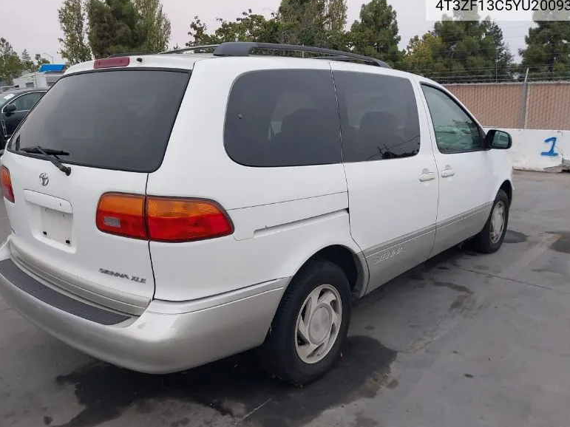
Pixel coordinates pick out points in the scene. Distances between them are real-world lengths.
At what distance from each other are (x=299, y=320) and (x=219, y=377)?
2.14ft

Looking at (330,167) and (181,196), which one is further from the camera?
(330,167)

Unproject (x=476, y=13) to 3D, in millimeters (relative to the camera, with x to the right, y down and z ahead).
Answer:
(11861, -12385, 31844)

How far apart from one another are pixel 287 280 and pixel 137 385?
115cm

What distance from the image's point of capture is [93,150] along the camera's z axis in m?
2.57

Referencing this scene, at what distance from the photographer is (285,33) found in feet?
75.1

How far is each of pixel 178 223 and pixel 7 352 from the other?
197 centimetres

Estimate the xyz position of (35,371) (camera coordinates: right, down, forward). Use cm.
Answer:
(-153, 97, 316)

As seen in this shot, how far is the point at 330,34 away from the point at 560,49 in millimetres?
13824

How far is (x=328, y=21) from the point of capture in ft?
111

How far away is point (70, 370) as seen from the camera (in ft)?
10.4

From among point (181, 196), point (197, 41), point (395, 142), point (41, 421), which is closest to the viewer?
point (181, 196)

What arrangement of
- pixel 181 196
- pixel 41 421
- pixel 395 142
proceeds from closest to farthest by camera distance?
pixel 181 196, pixel 41 421, pixel 395 142

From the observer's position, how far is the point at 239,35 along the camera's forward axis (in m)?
23.9

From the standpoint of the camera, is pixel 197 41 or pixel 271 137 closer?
pixel 271 137

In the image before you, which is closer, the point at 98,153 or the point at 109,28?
the point at 98,153

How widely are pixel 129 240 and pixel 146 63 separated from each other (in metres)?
0.96

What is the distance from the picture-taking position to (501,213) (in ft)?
18.0

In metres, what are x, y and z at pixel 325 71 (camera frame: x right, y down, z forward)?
(0.25, -0.87, 3.13)

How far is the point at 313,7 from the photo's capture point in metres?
25.6

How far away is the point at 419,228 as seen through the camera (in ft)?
12.3

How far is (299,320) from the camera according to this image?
112 inches

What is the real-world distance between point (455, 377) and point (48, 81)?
1953 cm
